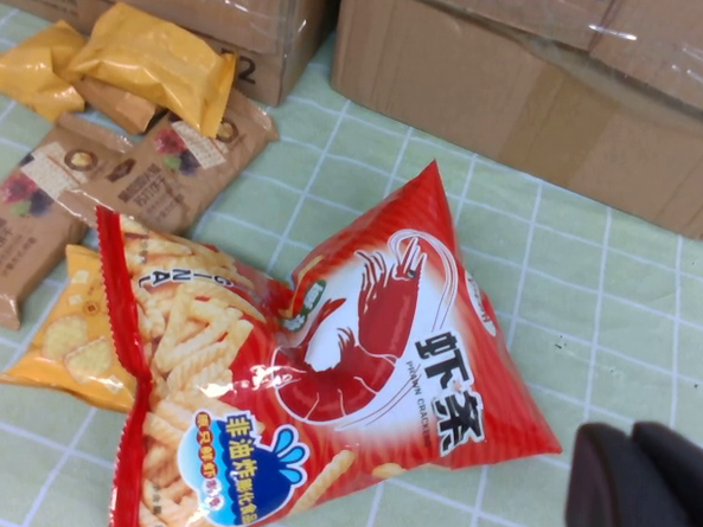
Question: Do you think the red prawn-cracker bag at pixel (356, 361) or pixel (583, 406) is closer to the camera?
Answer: It's the red prawn-cracker bag at pixel (356, 361).

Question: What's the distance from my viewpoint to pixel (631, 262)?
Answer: It's about 47.9 centimetres away.

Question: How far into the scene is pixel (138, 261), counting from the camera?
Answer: Its depth is about 33.0 centimetres.

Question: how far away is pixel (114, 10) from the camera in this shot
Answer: Roughly 45.4 centimetres from the viewpoint.

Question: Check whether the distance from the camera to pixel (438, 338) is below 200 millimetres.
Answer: No

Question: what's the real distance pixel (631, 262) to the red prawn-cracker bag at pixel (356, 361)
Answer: Around 25.3 centimetres, point to point.

